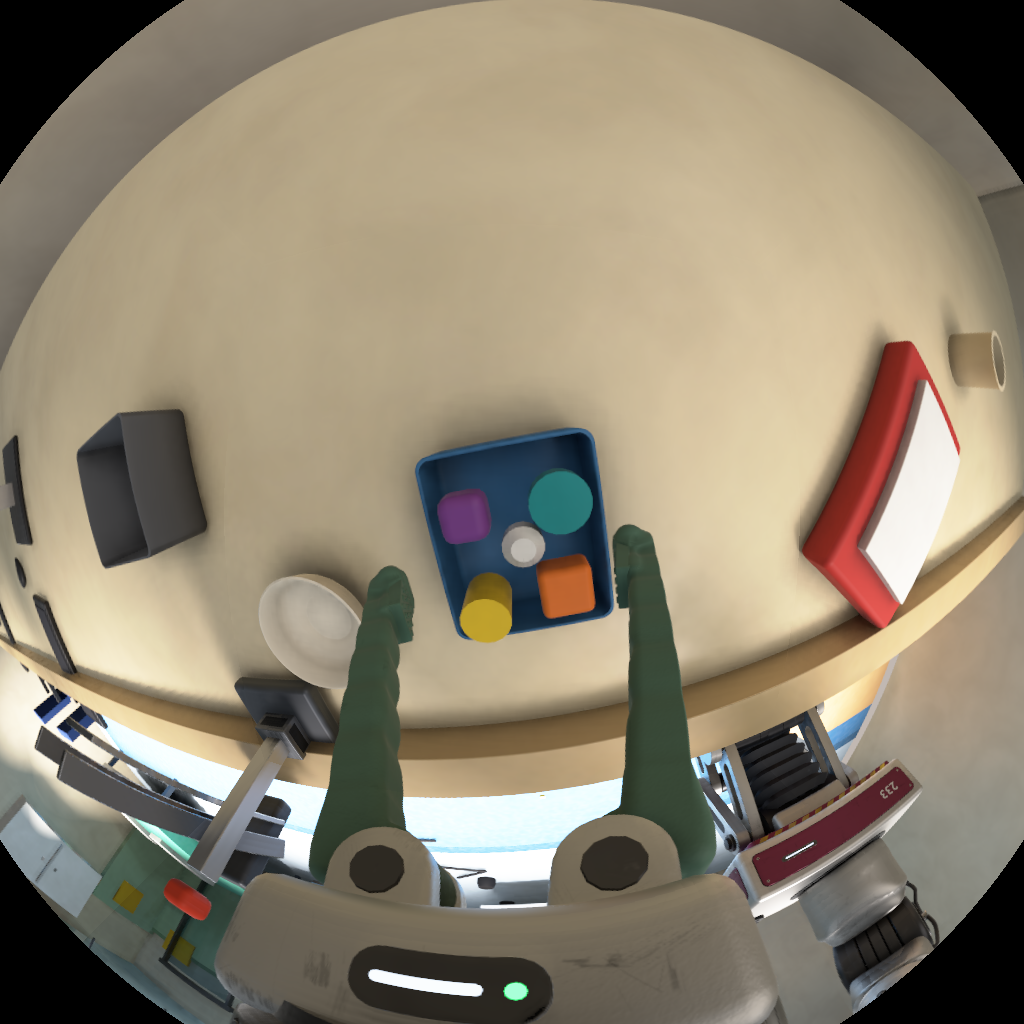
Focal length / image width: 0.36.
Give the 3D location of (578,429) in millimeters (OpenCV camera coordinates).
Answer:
(43, -53, 229)

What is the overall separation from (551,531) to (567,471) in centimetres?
3.9

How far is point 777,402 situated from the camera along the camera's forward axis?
27.2cm

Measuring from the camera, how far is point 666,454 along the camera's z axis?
28.6cm

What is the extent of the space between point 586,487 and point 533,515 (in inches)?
1.45

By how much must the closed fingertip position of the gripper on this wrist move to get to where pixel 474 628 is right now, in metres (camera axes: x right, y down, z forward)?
(-0.022, 0.045, 0.047)

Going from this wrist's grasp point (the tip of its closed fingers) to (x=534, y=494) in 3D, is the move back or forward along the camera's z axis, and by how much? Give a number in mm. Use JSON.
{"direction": "forward", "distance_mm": 51}

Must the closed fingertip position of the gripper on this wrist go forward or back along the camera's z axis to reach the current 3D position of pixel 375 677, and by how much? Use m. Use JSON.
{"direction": "back", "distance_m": 0.080}

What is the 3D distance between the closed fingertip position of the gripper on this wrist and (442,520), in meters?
0.06

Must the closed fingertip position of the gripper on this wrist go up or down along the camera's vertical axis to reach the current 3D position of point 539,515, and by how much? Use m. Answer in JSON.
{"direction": "up", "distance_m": 0.025}

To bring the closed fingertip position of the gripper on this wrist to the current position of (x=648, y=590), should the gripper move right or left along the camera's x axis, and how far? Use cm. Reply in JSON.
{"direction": "right", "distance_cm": 4.5}

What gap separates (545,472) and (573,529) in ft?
0.13

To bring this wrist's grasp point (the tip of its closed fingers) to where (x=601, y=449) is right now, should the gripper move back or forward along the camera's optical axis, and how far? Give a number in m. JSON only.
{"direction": "forward", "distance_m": 0.114}

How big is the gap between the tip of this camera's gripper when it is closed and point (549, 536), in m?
0.13

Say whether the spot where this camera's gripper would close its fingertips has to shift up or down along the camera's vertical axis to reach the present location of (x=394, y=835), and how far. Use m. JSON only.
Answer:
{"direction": "down", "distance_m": 0.025}

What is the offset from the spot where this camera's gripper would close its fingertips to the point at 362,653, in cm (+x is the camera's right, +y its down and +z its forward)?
(-4.6, 1.7, -6.8)

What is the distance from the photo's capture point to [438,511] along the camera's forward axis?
0.704ft

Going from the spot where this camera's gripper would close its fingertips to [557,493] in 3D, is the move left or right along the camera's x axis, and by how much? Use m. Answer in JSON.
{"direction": "right", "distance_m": 0.029}

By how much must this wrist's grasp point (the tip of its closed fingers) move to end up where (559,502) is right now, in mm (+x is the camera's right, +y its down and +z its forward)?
(30, -33, 52)

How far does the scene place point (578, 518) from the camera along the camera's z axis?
0.741 ft
